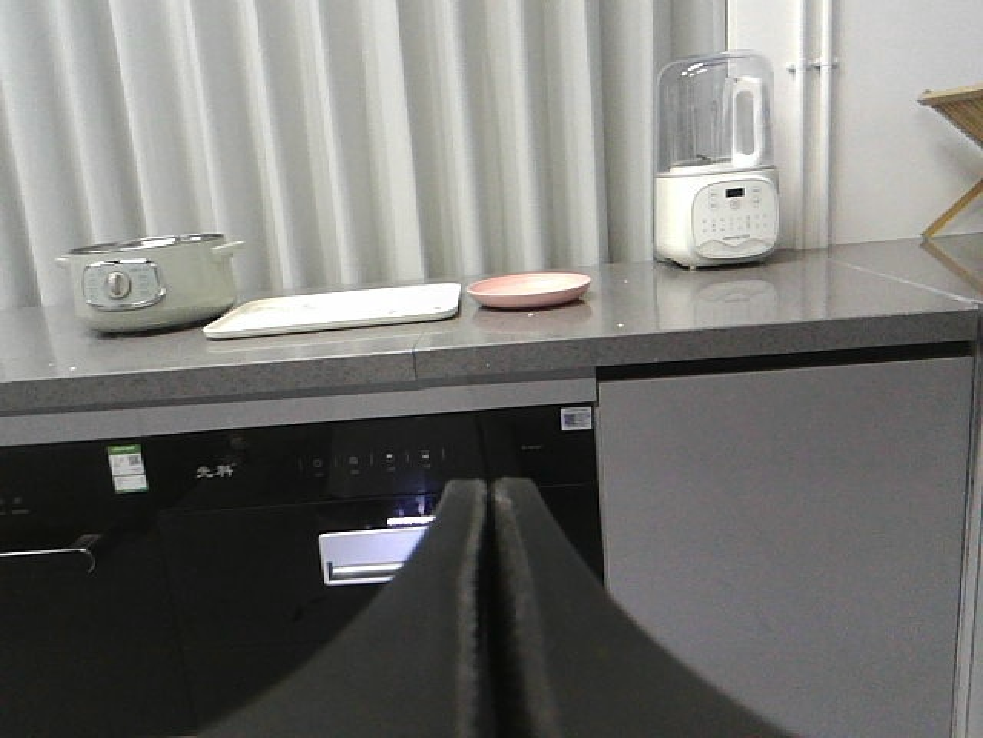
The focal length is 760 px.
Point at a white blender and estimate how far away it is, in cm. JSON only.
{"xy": [714, 168], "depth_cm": 133.1}
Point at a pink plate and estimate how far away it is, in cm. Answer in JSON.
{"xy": [519, 295], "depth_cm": 110.9}
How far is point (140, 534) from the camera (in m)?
1.027
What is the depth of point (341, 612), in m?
1.051
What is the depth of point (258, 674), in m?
1.076
